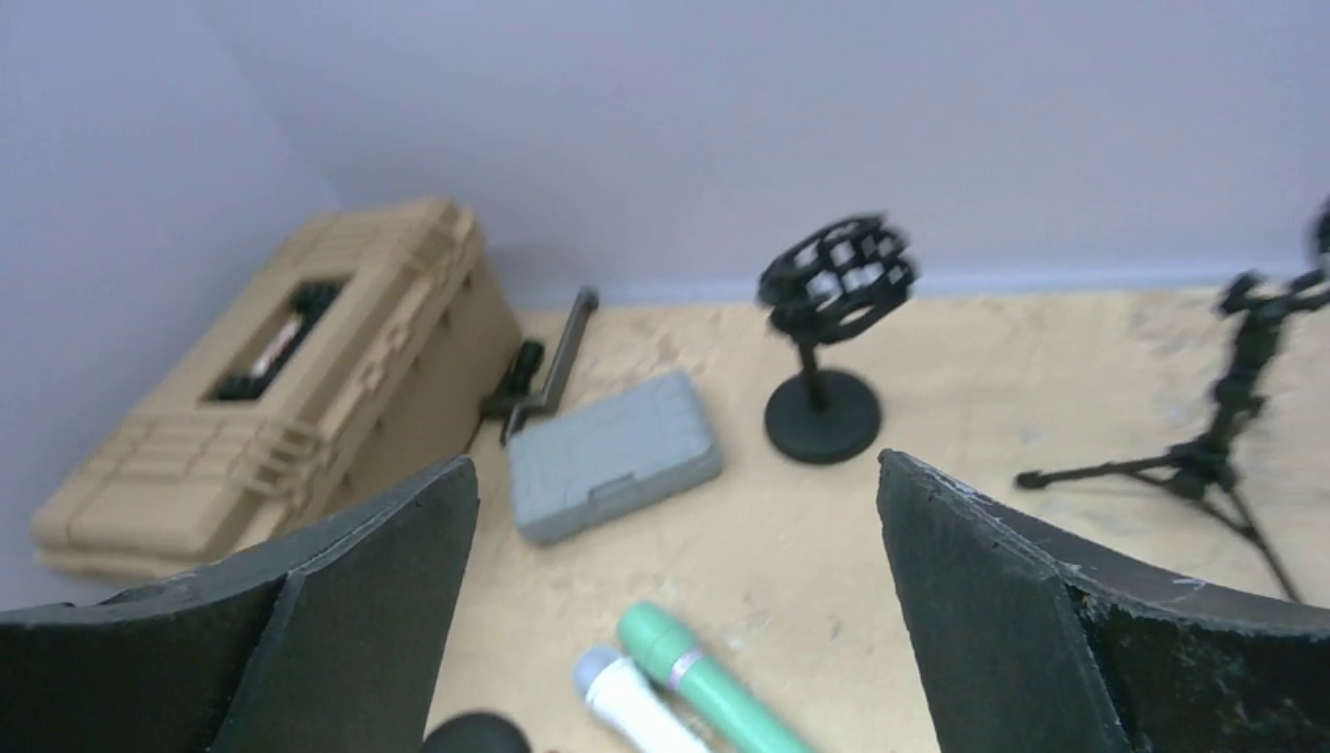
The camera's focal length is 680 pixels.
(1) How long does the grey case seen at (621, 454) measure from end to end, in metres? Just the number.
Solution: 0.193
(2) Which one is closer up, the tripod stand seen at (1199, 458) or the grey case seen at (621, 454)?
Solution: tripod stand
